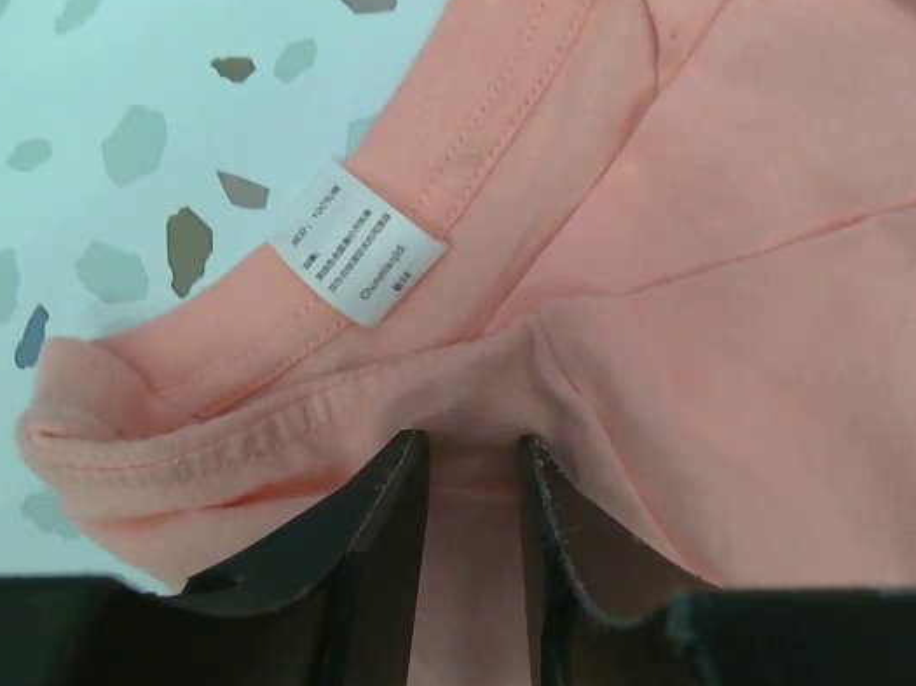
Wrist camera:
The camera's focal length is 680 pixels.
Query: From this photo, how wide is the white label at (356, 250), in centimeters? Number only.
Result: 3.3
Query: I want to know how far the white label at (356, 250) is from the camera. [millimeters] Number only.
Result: 151
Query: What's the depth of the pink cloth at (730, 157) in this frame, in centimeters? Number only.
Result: 14.7
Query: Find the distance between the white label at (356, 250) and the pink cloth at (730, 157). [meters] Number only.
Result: 0.084
